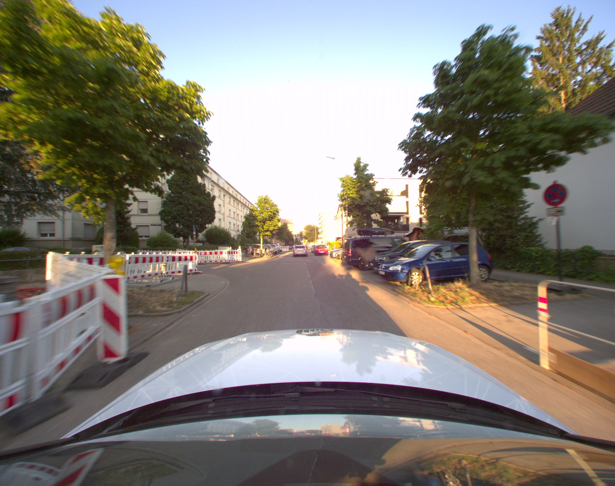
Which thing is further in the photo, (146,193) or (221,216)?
(221,216)

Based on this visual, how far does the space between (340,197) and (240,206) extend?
52.4 meters

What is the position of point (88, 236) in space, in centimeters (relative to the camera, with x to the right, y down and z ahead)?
(-2529, -57, 2605)

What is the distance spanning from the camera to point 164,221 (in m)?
24.4

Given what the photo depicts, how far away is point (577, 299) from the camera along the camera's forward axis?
5597 millimetres

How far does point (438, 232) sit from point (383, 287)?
1151 centimetres

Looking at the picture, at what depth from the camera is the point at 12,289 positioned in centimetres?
379

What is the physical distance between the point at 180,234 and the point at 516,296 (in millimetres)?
28829

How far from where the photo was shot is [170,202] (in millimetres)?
25664

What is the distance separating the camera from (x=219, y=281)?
1002cm

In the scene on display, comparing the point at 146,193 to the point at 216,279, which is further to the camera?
the point at 216,279

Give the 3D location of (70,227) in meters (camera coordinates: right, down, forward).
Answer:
(-25.14, -1.43, 23.95)

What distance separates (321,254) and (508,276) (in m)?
22.9

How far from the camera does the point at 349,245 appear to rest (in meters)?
13.1

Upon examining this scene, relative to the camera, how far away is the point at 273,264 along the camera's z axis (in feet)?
58.1

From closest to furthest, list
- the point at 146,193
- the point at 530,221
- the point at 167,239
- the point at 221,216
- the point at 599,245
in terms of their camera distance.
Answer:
the point at 146,193 → the point at 599,245 → the point at 530,221 → the point at 167,239 → the point at 221,216

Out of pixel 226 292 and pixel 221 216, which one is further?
pixel 221 216

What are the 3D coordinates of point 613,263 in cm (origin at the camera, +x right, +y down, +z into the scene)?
(951, 68, 725)

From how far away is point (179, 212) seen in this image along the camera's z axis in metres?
23.9

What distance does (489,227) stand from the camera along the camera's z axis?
11547mm

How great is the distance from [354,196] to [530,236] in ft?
33.3

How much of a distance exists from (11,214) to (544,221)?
79.2 feet

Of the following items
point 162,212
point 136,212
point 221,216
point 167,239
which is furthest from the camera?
point 221,216
